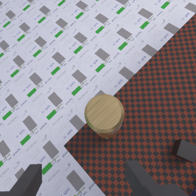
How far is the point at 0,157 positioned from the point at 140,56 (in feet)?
4.30

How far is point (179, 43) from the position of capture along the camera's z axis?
0.37m

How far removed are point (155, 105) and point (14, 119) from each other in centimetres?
114.9

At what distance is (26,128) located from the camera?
1.13 metres

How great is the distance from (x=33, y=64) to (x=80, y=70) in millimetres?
428

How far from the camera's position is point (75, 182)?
986 millimetres

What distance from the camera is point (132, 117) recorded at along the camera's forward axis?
328mm

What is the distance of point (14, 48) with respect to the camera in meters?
1.38

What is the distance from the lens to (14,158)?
106.5 cm

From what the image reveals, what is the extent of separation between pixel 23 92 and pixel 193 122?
121.6cm

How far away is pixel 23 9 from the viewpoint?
151.9 centimetres

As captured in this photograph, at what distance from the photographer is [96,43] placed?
130.2 cm

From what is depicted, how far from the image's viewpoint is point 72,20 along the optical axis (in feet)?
4.62

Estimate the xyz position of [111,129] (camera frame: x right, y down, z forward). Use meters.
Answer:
(0.016, 0.040, 0.194)

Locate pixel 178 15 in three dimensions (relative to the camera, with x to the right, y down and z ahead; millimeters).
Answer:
(659, -683, 1310)

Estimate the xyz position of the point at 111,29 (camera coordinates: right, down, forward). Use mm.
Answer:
(115, -593, 1332)
